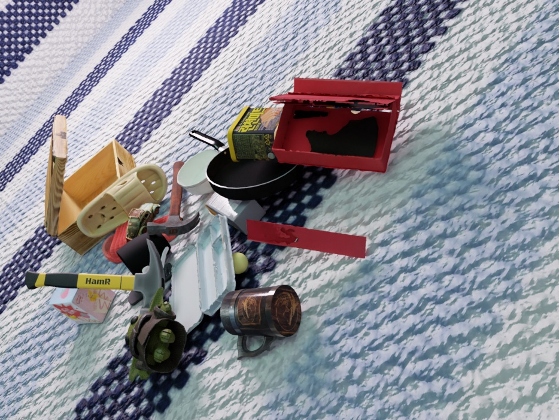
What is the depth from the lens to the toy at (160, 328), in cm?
99.2
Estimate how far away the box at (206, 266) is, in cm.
105.3
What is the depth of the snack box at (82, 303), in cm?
123.0
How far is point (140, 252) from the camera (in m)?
1.149
